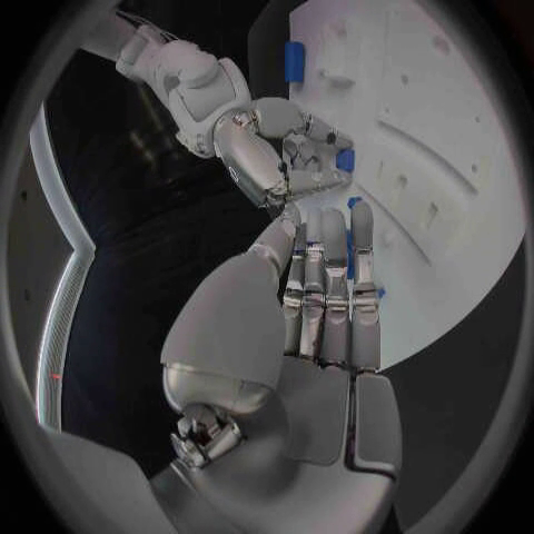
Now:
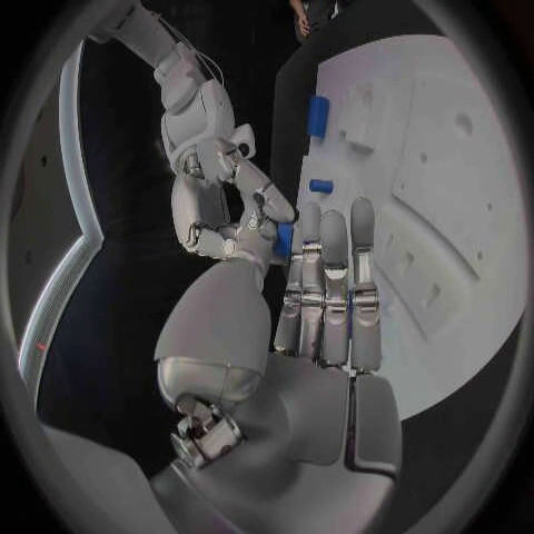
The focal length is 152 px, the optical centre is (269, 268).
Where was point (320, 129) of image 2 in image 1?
[299, 74]
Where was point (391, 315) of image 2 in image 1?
[389, 244]
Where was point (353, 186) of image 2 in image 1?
[337, 122]
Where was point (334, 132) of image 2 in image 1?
[312, 74]
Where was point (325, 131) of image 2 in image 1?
[303, 75]
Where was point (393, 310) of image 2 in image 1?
[391, 239]
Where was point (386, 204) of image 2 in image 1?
[373, 132]
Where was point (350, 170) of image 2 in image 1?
[333, 107]
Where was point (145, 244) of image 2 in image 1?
[138, 238]
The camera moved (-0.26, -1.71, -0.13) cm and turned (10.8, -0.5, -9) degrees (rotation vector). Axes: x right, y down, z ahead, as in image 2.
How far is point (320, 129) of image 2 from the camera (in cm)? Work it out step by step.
Same point in image 1: (299, 74)
Lens distortion: too large to triangulate
Depth by eye ≈ 20.9 cm
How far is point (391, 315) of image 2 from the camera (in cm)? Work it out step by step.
Same point in image 1: (389, 244)
Lens distortion: too large to triangulate
Depth by eye ≈ 13.8 cm
